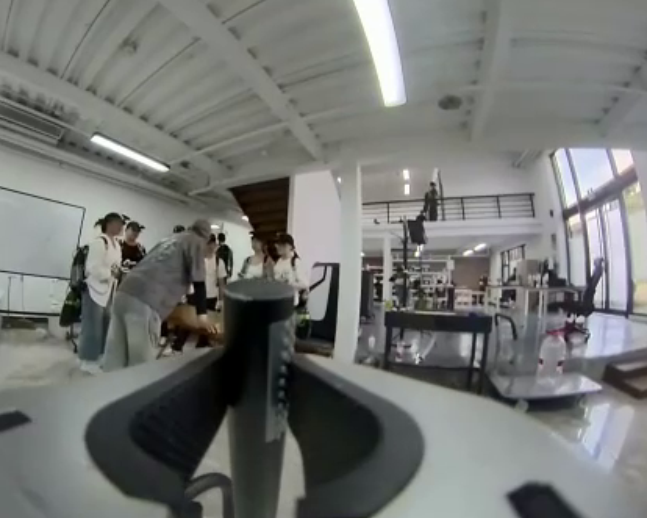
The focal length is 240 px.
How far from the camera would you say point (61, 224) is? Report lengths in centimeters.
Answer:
157.2 centimeters
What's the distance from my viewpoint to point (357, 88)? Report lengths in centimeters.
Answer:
196.8 centimeters
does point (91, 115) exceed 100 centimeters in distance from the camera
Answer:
Yes
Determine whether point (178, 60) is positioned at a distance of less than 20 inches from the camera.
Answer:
No
